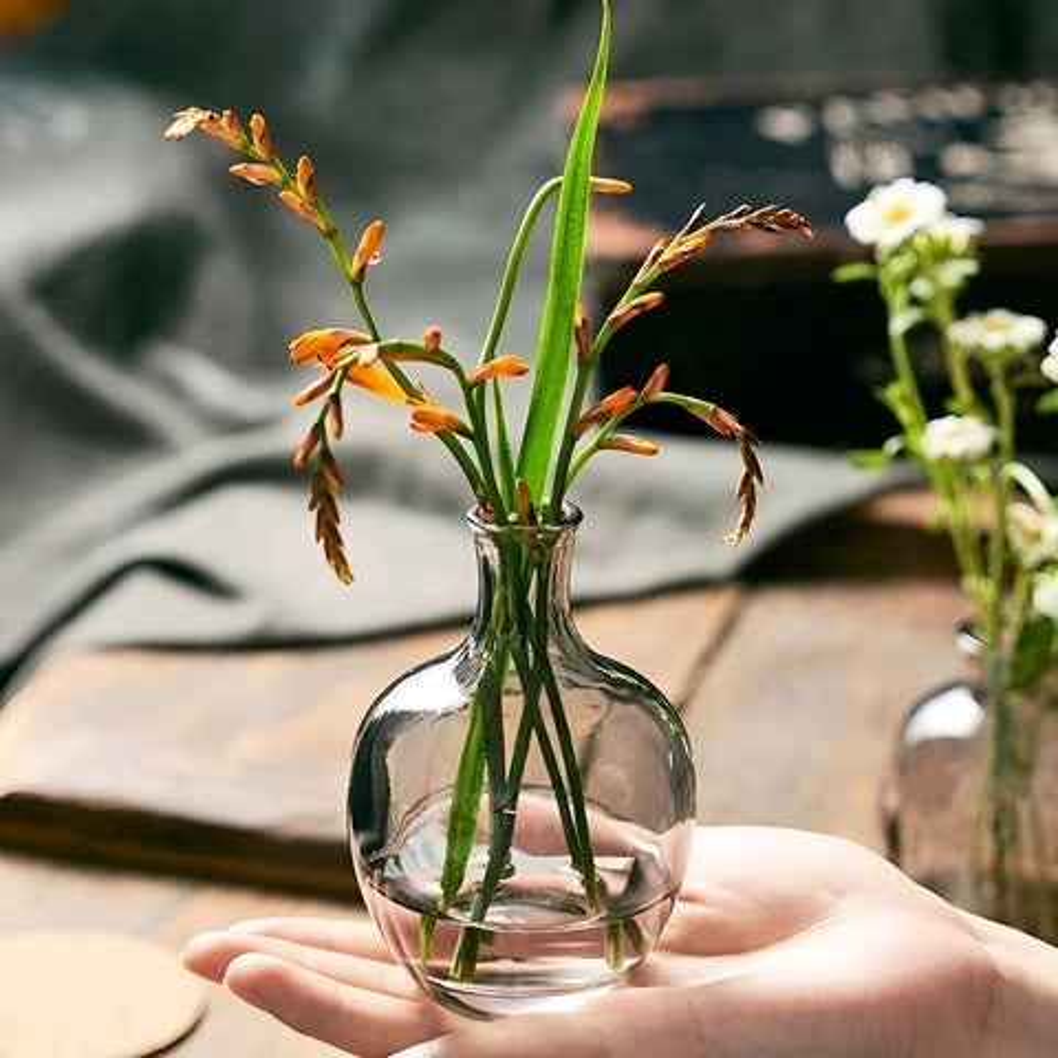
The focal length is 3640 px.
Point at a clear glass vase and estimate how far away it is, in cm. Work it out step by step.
Position in the image: (521, 796)
Edge pixels: (512, 1012), (530, 527)
Size in the image = √((530 - 512)² + (1012 - 527)²) = 485 px
Actual size ≈ 10.8 cm
Depth = focal length × actual size / size in the image = 3640 × 10.8 / 485 = 81.1 cm
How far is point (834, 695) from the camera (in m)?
1.196
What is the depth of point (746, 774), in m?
1.117
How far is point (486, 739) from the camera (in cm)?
80.1
